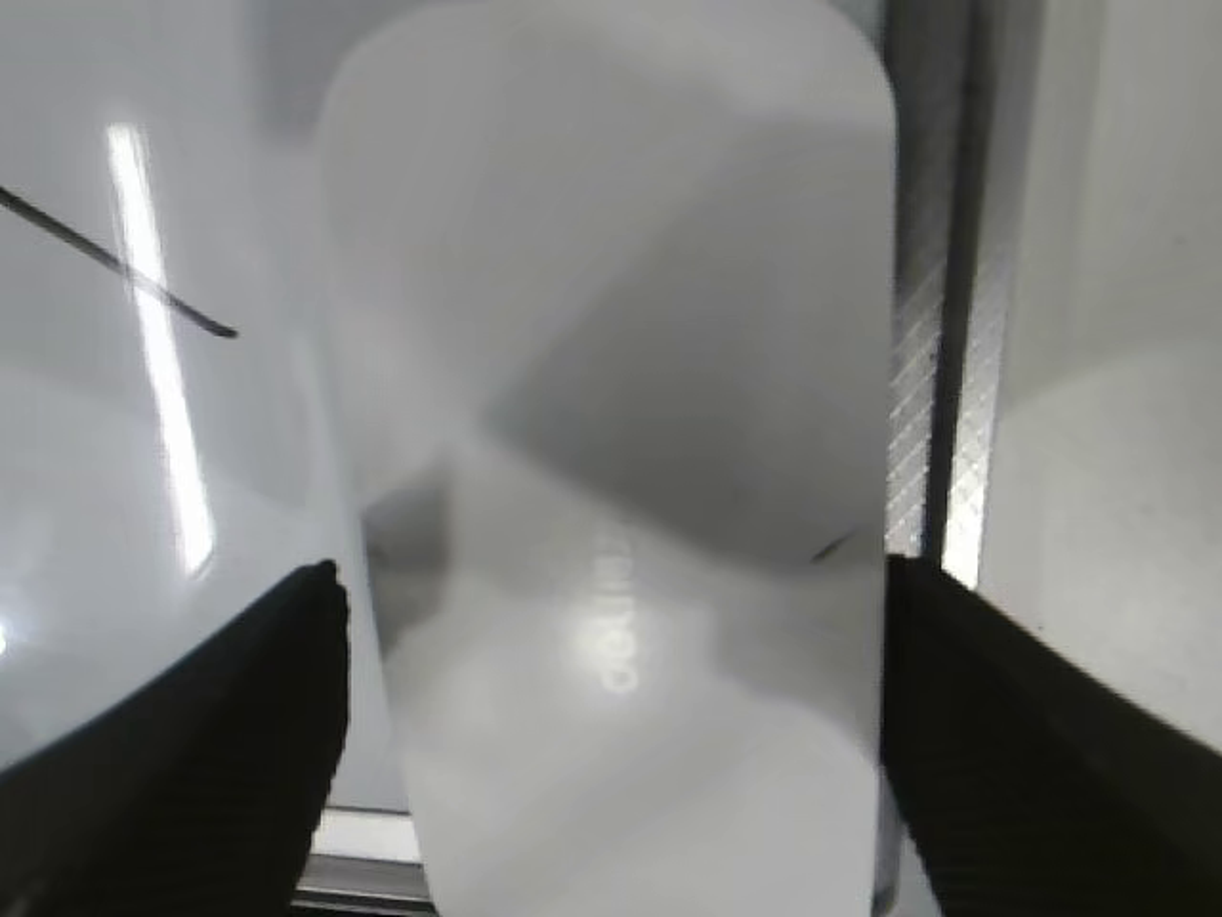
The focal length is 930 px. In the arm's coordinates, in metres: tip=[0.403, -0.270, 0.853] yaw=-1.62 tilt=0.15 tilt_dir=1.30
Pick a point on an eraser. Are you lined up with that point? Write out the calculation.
Eraser: pixel (611, 381)
Going straight down, the gripper lands at: (606, 620)
Offset right in the picture ≈ 0.001 m
Offset up in the picture ≈ 0.036 m
Picture right, in the arm's axes = (cos(yaw), sin(yaw)) = (cos(-1.62), sin(-1.62)) = (-0.049, -0.999)
Picture up, in the arm's axes = (-sin(yaw), cos(yaw)) = (0.999, -0.049)
Move = offset right · picture right + offset up · picture up = 0.001 · (-0.049, -0.999) + 0.036 · (0.999, -0.049) = (0.036, -0.003) m
New position = tip + move = (0.403, -0.270) + (0.036, -0.003) = (0.439, -0.273) m
Distance to move = √(0.036² + (-0.003)²) = 0.036 m
Lined up (within 0.02 m)? 0.036 ≥ 0.02, so no
